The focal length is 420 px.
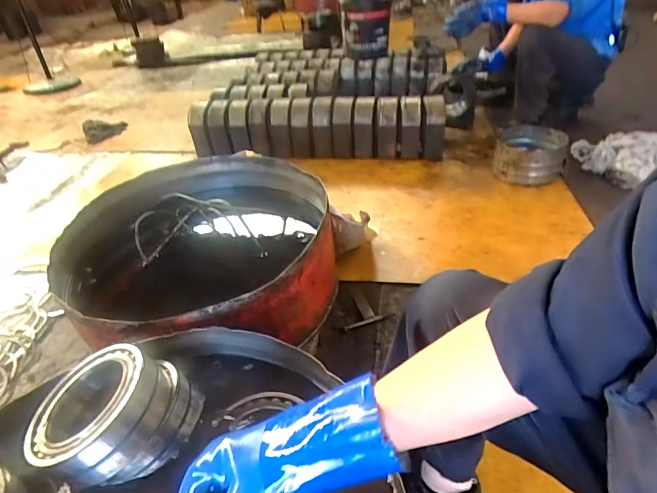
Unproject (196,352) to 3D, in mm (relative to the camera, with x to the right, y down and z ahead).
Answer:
(-207, 166, 650)

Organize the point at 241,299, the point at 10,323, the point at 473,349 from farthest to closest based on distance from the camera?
the point at 10,323 → the point at 241,299 → the point at 473,349

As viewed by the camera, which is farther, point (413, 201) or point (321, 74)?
point (321, 74)

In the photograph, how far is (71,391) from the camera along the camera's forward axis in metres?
0.545

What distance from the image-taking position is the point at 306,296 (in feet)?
2.610

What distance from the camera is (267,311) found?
707 mm

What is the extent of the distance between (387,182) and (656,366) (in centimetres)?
136.9

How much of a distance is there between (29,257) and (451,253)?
1519 mm

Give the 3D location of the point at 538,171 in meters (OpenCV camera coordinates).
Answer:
(0.707, -0.252, 1.399)

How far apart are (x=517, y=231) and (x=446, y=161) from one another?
1.494 feet

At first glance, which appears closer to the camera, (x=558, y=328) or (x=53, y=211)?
(x=558, y=328)

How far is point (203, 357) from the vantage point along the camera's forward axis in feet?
2.152

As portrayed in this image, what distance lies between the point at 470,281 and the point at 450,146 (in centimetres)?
135.3

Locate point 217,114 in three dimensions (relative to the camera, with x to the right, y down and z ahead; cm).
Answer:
(-57.3, -68.7, 215.9)

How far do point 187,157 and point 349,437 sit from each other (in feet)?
6.984

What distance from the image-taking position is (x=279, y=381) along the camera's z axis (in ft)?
2.197

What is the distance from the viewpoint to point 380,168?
1685 mm

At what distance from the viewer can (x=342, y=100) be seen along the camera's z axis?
69.75 inches

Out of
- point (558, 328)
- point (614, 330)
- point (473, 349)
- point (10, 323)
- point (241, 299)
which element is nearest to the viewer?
point (614, 330)

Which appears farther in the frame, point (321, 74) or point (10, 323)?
point (321, 74)

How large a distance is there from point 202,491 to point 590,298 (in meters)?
0.364

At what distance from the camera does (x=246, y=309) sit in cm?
67.9

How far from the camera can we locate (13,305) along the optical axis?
1.335 m
